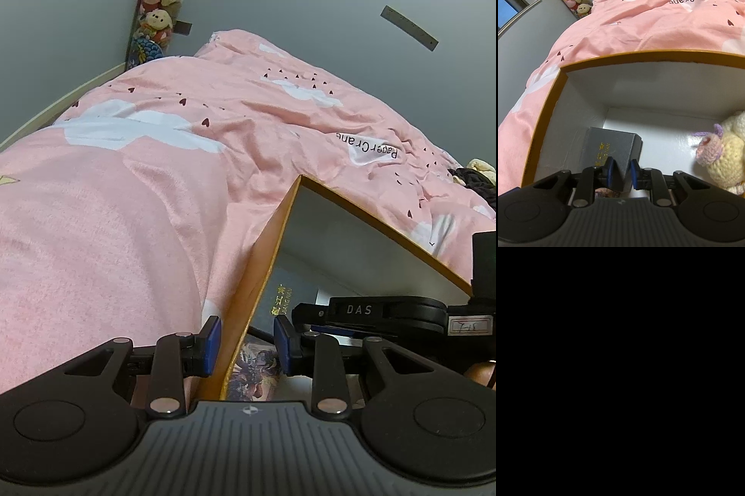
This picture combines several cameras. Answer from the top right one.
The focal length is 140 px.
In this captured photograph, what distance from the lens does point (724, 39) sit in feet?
0.433

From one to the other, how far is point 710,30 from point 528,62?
1321 millimetres

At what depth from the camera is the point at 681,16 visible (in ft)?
0.575

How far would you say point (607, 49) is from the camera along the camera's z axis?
0.234 metres

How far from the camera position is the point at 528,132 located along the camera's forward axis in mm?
180

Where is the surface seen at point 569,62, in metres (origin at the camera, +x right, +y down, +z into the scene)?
(-0.105, -0.124, 0.255)

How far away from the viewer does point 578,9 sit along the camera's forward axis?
1191mm

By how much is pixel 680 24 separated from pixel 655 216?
0.772 feet

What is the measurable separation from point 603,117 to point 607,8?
0.456 m

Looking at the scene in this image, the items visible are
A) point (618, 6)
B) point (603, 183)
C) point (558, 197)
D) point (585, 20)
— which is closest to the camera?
point (558, 197)

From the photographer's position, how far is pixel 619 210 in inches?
1.92

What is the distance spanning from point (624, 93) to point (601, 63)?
0.053m

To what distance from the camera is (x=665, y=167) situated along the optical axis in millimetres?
155

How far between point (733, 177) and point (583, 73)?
0.543 feet

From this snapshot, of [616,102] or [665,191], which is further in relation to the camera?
[616,102]

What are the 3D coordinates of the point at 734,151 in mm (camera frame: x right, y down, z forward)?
(89, 21, 84)

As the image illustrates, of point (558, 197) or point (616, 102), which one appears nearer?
point (558, 197)

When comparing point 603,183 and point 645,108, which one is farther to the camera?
point 645,108

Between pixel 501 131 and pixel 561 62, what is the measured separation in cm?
17.6

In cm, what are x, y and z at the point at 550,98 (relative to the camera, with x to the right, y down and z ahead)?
(-7.2, -2.5, 12.9)

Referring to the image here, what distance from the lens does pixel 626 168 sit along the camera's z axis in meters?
0.127

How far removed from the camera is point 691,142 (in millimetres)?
151

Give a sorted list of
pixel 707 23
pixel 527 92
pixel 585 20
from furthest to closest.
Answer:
pixel 585 20, pixel 527 92, pixel 707 23
